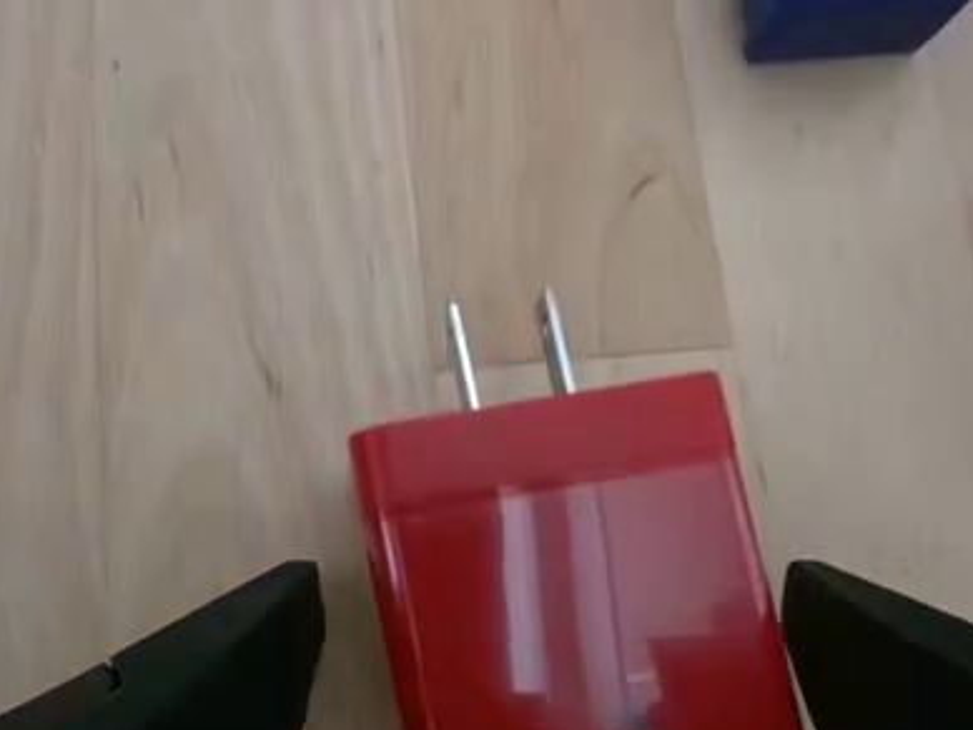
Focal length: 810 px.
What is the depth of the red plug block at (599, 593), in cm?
8.9
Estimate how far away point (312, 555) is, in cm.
11.0
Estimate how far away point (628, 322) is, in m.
0.123
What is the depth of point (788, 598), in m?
0.105
